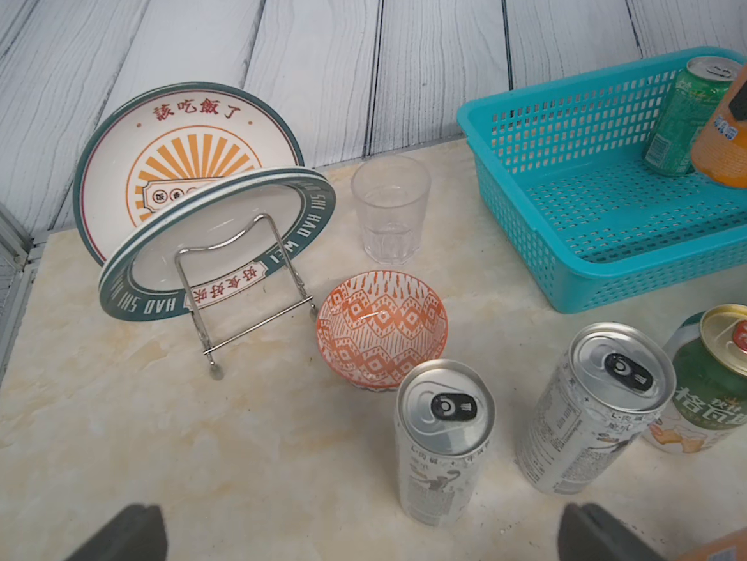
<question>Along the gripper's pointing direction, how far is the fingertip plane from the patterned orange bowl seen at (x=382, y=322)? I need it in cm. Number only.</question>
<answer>29</answer>
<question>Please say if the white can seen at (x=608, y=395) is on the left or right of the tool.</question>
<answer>right</answer>
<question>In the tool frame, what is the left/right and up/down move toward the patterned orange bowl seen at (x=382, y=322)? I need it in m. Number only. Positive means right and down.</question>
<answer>+0.03, +0.14</answer>
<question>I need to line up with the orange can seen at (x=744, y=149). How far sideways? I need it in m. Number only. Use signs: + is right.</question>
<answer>+0.32</answer>
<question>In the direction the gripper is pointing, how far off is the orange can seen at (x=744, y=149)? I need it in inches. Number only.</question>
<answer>11</answer>
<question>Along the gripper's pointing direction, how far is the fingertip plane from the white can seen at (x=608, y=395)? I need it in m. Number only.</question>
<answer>0.12</answer>
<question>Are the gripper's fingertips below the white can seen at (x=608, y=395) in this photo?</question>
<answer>yes</answer>
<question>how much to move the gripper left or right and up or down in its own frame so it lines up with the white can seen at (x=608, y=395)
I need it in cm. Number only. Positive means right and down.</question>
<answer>+14, +7</answer>
